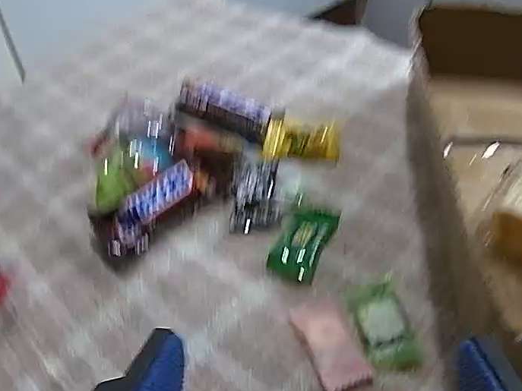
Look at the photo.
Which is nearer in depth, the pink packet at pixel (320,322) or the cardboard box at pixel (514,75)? the pink packet
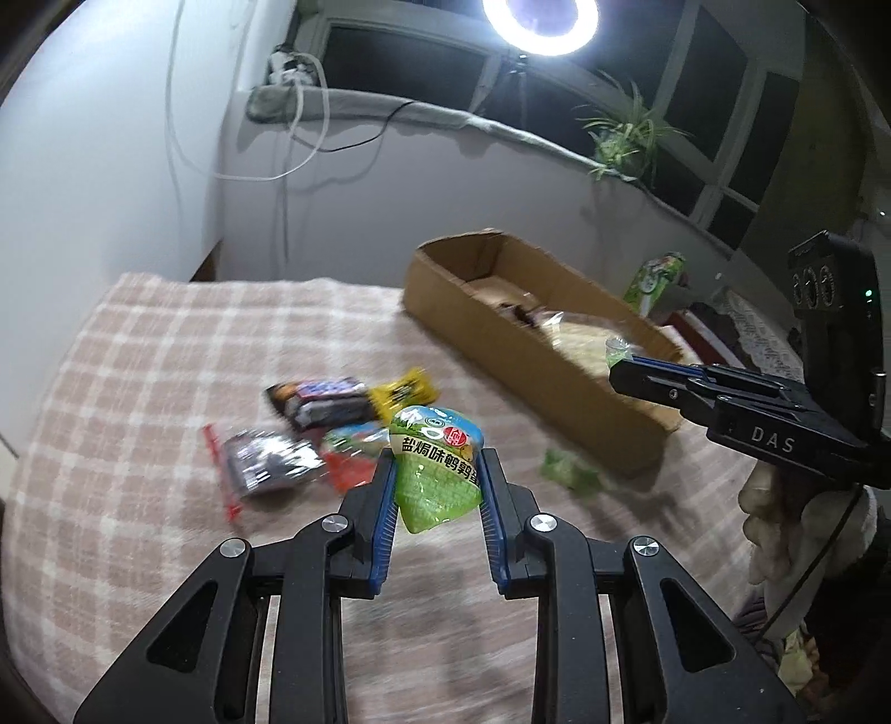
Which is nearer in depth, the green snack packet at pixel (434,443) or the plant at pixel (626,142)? the green snack packet
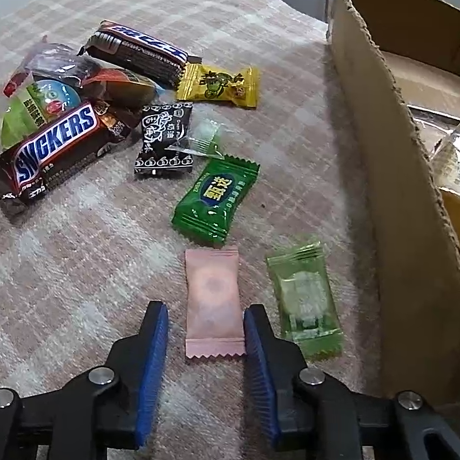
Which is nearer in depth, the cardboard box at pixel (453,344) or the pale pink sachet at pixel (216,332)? the cardboard box
